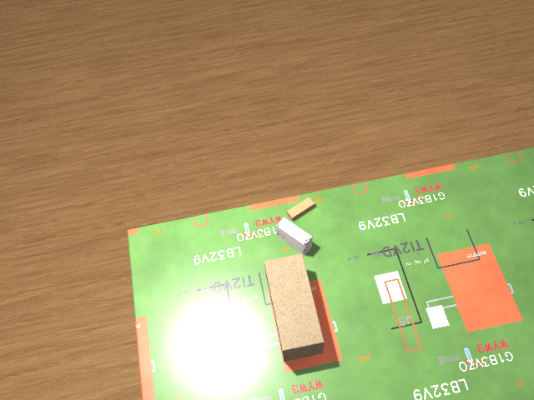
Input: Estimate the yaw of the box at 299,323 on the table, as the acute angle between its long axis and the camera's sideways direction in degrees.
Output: 79°
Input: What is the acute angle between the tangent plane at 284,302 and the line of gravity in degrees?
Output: 90°
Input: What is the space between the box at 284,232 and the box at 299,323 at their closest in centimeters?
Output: 2.5 centimetres
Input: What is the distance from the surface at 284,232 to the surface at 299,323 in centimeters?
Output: 17.7 centimetres
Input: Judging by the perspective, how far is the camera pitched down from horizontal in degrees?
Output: 60°
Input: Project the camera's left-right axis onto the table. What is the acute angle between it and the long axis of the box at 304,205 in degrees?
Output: 35°
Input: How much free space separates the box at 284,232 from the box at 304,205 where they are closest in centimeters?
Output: 1.9 centimetres
